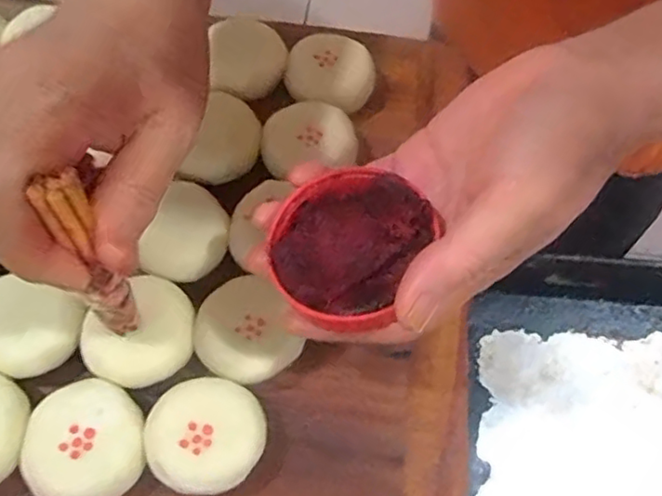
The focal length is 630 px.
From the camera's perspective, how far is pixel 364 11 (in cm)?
167.6

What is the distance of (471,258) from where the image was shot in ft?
0.686

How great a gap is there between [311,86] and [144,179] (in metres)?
0.146

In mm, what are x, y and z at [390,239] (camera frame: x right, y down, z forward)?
(23, -3, 243)

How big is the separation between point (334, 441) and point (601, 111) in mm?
182

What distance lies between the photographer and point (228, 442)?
265mm

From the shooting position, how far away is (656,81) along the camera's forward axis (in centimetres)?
21.7

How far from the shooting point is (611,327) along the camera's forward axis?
485 mm

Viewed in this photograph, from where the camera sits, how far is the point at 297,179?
26.3 cm

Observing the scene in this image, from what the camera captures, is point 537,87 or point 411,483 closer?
point 537,87

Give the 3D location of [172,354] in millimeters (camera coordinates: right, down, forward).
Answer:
(-70, 47, 281)

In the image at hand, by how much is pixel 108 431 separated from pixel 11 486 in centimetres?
4.9

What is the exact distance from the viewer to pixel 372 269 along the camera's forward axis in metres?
0.245

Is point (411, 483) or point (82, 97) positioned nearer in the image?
point (82, 97)

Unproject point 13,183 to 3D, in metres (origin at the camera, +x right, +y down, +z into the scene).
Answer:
(-0.093, -0.019, 0.188)

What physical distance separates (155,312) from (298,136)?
0.116 meters

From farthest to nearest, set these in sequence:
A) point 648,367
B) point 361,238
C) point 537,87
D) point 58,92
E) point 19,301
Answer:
point 648,367 > point 19,301 > point 361,238 > point 537,87 > point 58,92

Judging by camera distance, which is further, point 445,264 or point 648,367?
point 648,367

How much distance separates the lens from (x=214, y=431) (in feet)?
0.869

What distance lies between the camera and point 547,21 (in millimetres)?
533

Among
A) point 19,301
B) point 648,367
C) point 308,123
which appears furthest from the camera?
point 648,367

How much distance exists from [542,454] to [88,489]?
1.046ft

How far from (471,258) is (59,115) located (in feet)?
0.454
